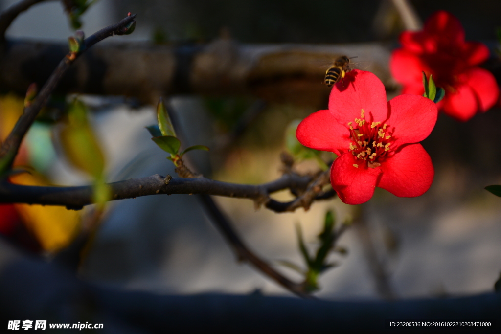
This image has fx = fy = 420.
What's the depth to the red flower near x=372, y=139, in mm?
131 millimetres
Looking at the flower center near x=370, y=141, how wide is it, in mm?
14 millimetres
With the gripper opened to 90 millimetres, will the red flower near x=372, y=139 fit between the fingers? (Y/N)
Y
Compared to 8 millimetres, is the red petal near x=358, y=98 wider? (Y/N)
Y
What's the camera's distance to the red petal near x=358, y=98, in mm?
133 millimetres
